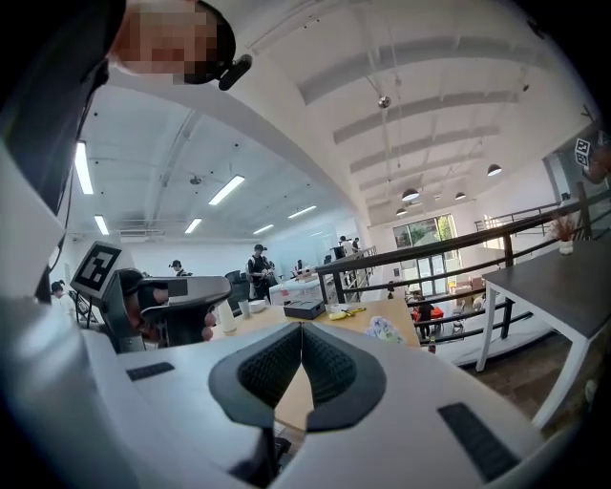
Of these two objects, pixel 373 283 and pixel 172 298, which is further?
pixel 373 283

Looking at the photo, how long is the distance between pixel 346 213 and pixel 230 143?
4.598 m

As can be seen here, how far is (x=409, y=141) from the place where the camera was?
119.55 inches

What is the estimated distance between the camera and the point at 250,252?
6808 mm

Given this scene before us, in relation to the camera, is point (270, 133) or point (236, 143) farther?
point (236, 143)

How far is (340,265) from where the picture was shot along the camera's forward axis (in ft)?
3.740

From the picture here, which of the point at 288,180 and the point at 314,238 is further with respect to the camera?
the point at 314,238

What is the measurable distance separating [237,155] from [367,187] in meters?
4.719

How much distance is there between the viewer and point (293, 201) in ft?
19.149

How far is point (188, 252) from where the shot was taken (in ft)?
15.163

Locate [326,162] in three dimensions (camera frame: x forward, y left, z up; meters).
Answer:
(2.054, -0.377, 1.402)

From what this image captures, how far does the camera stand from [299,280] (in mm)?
2308

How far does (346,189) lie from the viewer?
285.6 cm

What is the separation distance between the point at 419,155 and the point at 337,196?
3886mm

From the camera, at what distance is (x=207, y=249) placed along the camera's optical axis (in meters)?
5.268

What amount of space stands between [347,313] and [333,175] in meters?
2.170

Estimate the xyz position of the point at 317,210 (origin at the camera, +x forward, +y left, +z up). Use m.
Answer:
(6.085, -0.618, 1.769)
